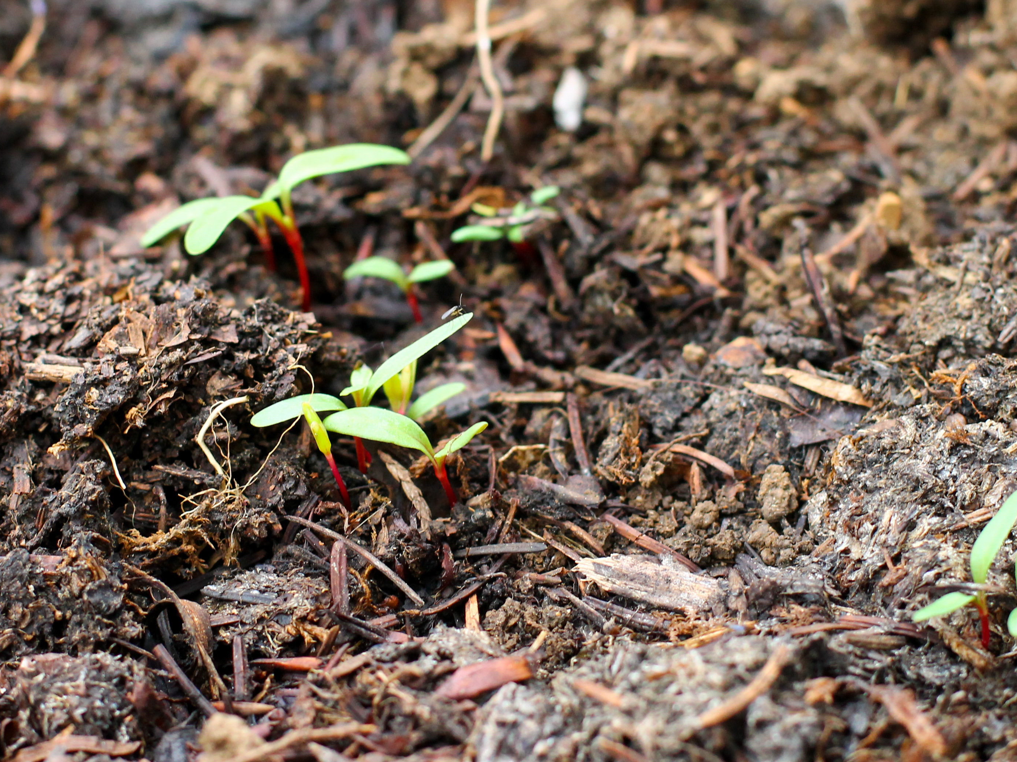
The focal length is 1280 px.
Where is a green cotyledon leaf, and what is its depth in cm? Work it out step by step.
Location: (380, 427)
Edges: (328, 416), (433, 446)
Size in the image = sqrt((433 - 328)^2 + (446 - 416)^2) = 109 px
Real size ≈ 1.4 cm
Distance from the camera = focal length * real size / size in the image = 1280 * 1.4 / 109 = 16.4 cm
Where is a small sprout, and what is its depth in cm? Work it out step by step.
Location: (270, 205)
Edges: (148, 246), (402, 152)
Size in the image = sqrt((402 - 148)^2 + (246 - 152)^2) = 271 px
Real size ≈ 3.8 cm
Distance from the camera = focal length * real size / size in the image = 1280 * 3.8 / 271 = 17.9 cm
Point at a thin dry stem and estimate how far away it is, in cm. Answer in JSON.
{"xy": [485, 23], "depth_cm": 21.9}
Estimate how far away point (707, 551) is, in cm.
16.5
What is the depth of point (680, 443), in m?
0.176
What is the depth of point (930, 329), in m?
0.173
